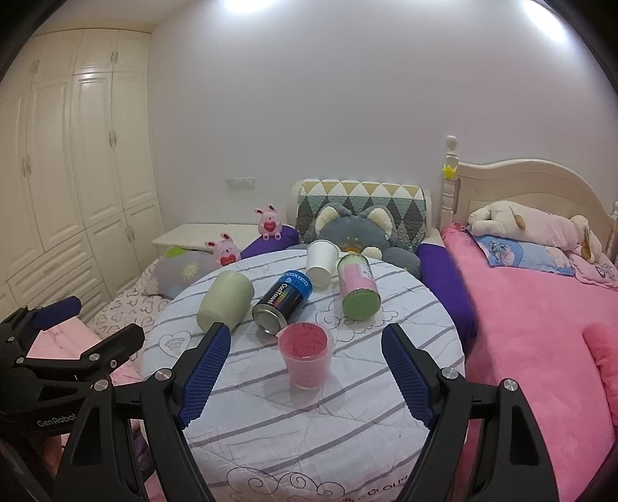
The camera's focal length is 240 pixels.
The blue can is roughly 6 cm across.
The segment joining the pink cup at <305, 346> and the white paper cup at <323, 253> has a length of 25 cm.
The white paper cup at <323, 253> lies at roughly 50 cm from the camera.
Of the blue can and the pink cup at <305, 346>, the one with the larger depth is the blue can.
